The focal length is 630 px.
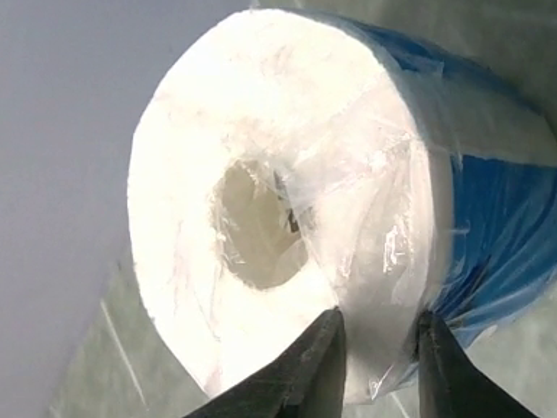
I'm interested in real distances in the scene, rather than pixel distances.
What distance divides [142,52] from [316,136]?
172 millimetres

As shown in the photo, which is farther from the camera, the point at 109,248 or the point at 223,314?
the point at 109,248

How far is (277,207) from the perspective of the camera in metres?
0.16

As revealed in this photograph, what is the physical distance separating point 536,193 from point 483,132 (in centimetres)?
3.4

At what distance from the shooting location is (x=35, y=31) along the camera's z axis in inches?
10.42

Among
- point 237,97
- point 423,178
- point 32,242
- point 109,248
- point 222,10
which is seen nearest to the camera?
point 423,178

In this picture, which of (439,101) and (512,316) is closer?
(439,101)

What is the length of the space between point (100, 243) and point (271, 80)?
231mm

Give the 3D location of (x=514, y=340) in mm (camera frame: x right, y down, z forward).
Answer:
(89, 50, 225)

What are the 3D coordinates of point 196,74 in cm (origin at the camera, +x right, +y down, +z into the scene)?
(-2.0, -3.5, 17.3)

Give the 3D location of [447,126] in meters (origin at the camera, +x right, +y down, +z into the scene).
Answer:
(0.038, -0.018, 0.136)

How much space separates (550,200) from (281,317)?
3.57 inches

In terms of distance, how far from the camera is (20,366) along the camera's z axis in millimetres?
388

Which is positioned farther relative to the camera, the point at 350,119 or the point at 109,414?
the point at 109,414

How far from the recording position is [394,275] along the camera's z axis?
13.5 centimetres

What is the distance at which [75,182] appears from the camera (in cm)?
32.5

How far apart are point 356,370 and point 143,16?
0.655 feet

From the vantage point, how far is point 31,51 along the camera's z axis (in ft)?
0.88

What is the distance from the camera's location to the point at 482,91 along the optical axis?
16.5cm

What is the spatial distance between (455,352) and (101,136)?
0.796 feet

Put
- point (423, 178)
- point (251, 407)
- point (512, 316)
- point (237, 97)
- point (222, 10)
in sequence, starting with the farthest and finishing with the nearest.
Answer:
point (222, 10) > point (512, 316) > point (237, 97) > point (423, 178) > point (251, 407)

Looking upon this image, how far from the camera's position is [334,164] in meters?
0.14

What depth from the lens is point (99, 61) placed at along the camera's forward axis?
0.29m
